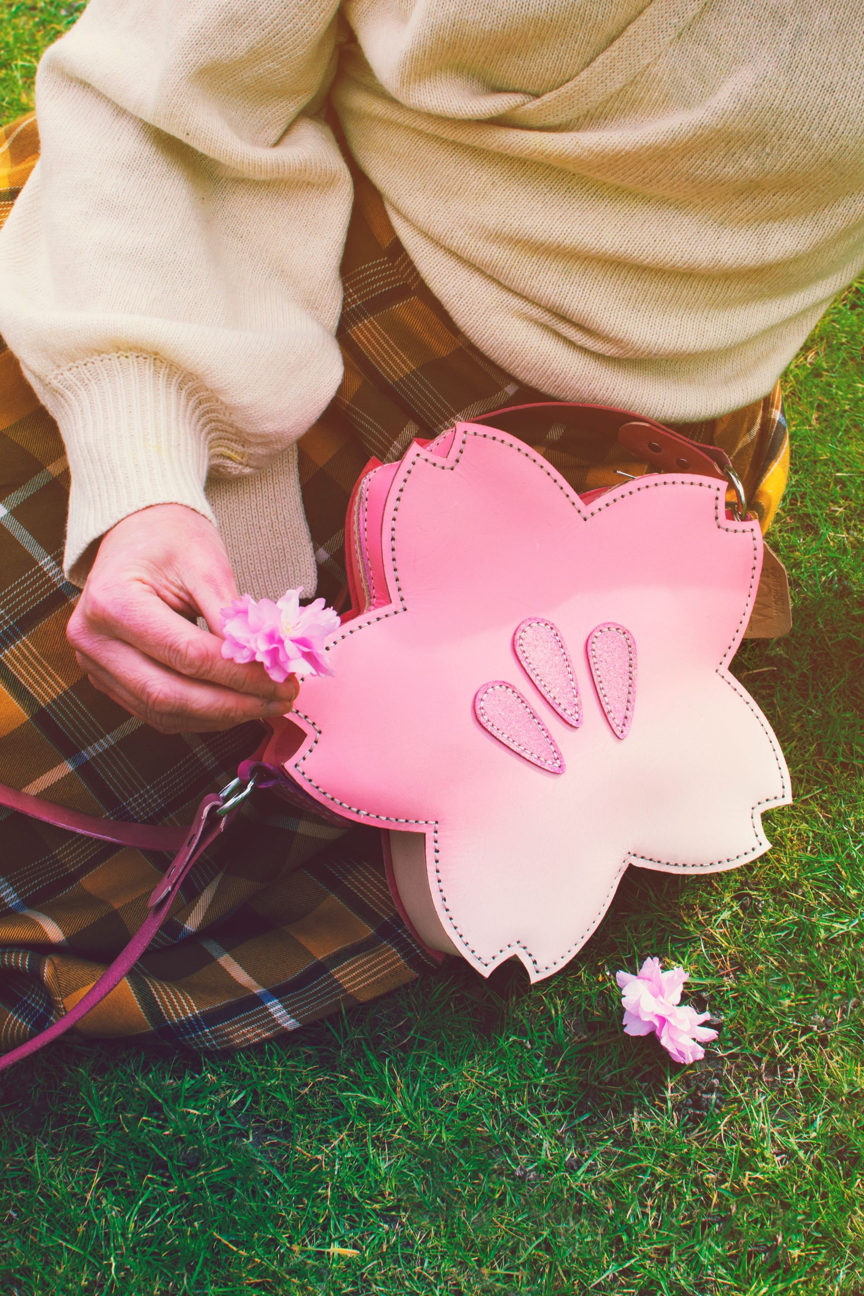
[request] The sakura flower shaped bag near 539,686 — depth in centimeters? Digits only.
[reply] 54.5
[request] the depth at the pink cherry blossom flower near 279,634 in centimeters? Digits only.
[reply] 44.4
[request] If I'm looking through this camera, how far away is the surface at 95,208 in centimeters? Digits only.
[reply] 52.5
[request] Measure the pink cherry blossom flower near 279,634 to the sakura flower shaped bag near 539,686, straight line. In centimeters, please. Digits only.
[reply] 15.2
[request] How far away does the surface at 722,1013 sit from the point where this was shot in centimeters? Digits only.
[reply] 66.1
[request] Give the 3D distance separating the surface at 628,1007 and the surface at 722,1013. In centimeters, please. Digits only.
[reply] 6.5
